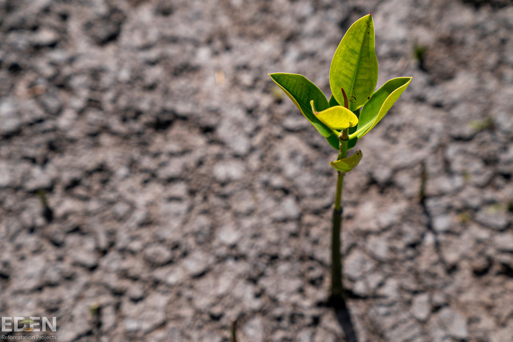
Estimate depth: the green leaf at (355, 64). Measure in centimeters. 24.9 cm
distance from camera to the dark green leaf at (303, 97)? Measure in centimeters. 25.5 cm
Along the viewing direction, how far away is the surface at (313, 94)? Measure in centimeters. 26.0 cm
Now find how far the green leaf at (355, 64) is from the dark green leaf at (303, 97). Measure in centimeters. 4.1 cm
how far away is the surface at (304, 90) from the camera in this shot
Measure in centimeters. 25.5 cm
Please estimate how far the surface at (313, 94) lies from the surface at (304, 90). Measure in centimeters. 0.9 cm
